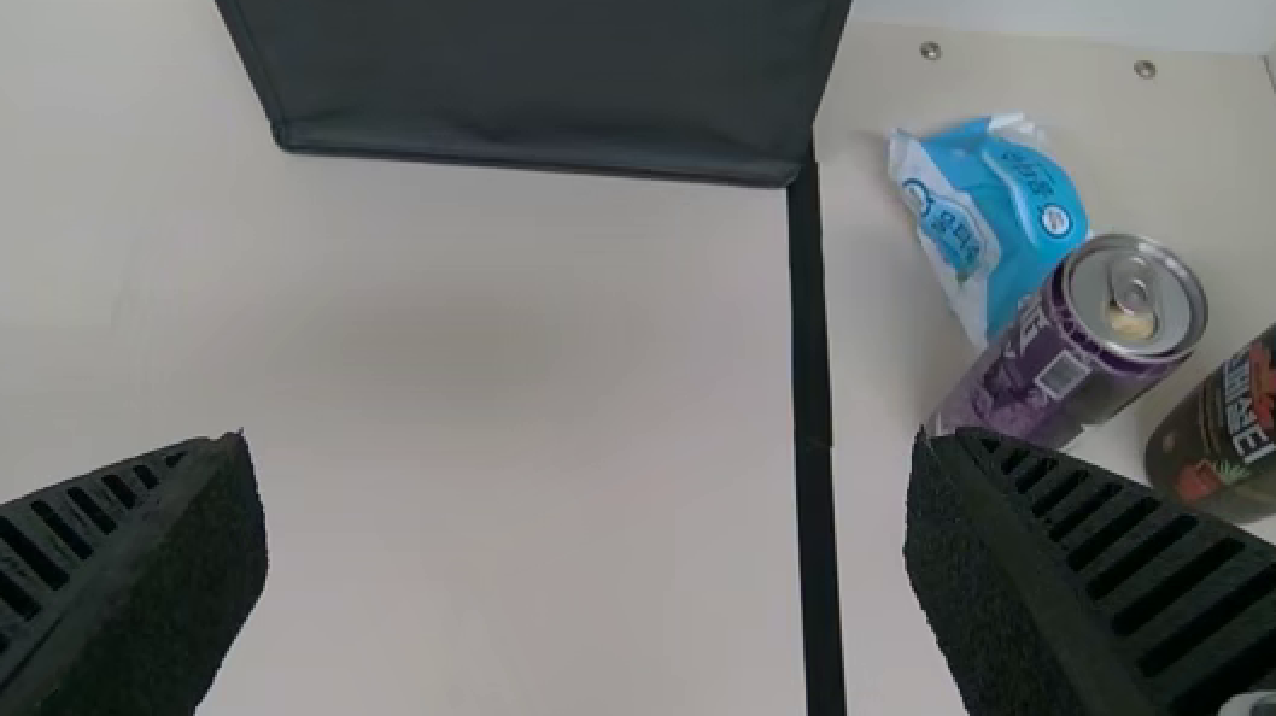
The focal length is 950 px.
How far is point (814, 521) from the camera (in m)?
0.46
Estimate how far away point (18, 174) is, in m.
0.51
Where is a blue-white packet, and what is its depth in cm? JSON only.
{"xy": [997, 206], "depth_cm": 47.0}
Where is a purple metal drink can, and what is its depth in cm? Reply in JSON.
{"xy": [1115, 319], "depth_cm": 33.9}
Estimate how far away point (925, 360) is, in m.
0.50
